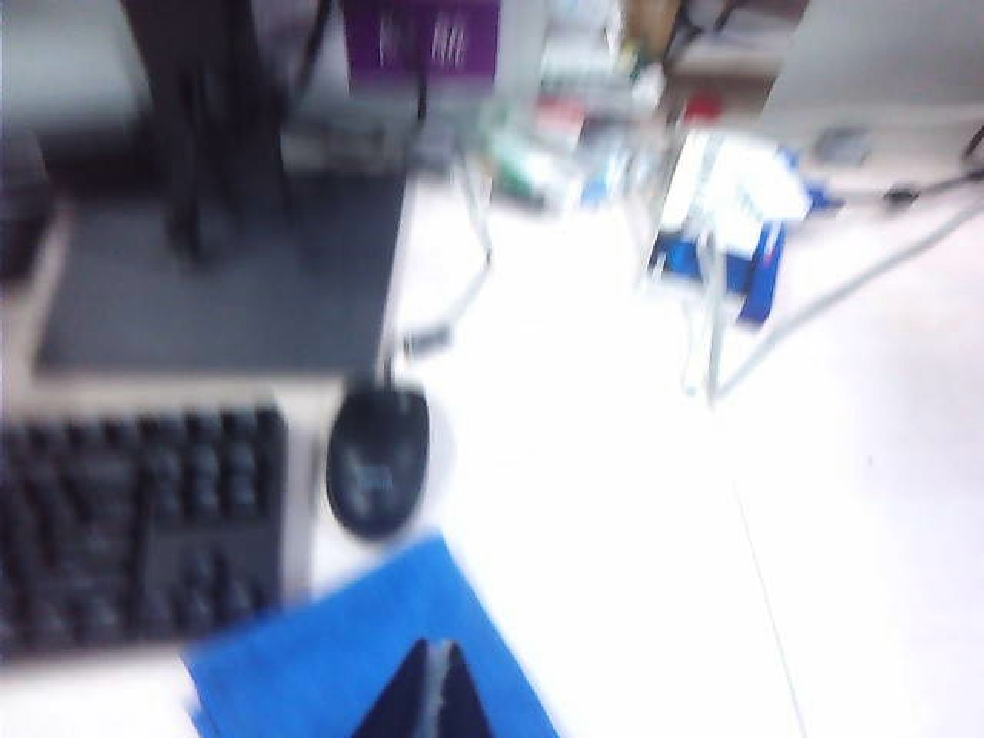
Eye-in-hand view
At its longest, the mouse located at (378, 457) measures roughly 9.8 centimetres.
The mouse located at (378, 457) is approximately 5.8 centimetres in width.
